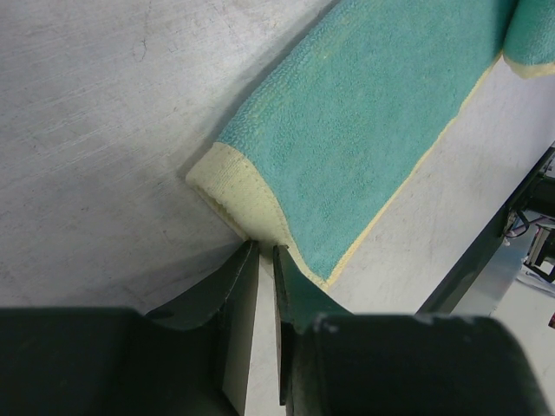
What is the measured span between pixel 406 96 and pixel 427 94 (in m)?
0.023

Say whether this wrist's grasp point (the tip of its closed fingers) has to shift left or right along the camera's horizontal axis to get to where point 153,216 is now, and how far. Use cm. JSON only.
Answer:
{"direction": "left", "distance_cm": 3.6}

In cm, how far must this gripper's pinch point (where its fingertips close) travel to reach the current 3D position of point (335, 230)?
5.0

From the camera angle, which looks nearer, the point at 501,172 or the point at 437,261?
the point at 437,261

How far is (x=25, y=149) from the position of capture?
8.2 centimetres

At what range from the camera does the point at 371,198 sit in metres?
0.196

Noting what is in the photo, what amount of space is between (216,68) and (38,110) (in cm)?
5.2

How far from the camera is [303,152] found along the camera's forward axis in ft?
0.464

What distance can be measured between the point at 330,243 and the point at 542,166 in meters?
0.562

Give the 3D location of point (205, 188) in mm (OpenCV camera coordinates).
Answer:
(-24, -8, 118)

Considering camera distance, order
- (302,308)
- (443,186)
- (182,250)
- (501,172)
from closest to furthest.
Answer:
1. (302,308)
2. (182,250)
3. (443,186)
4. (501,172)

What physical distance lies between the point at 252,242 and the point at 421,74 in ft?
0.419

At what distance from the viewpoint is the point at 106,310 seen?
0.034 metres

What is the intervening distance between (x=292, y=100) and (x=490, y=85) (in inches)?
9.31

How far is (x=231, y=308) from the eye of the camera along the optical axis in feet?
0.278

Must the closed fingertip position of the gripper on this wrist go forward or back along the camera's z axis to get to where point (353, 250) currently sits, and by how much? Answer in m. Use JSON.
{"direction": "forward", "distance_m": 0.054}

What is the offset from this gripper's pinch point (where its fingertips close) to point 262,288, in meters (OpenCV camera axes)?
(-0.002, 0.021, 0.021)

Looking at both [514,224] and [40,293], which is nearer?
[40,293]

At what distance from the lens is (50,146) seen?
0.281ft

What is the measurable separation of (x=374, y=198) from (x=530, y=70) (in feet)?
0.504

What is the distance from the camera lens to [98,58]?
86mm

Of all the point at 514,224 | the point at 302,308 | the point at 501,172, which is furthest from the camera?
the point at 514,224

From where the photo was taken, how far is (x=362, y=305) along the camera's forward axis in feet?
0.875

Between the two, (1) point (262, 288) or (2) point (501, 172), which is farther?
(2) point (501, 172)

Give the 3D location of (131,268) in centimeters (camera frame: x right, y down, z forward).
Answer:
(-4.9, 1.9, 11.5)

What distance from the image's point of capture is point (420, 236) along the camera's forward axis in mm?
299

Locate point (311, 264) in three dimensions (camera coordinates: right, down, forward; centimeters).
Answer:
(1.9, 2.8, 18.0)
